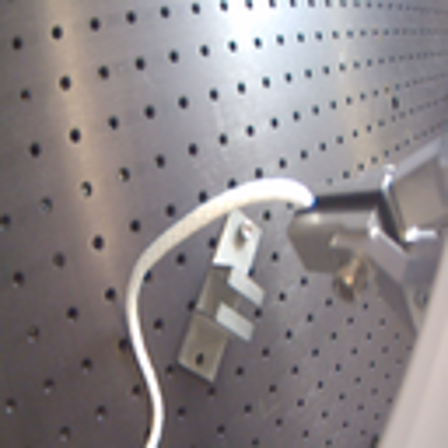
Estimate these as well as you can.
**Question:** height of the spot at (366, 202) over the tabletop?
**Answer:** about 14.4 centimeters

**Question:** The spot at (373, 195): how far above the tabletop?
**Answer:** about 14.7 centimeters

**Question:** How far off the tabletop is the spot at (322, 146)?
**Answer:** about 0.0 centimeters

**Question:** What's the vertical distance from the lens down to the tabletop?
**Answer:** about 21.8 centimeters

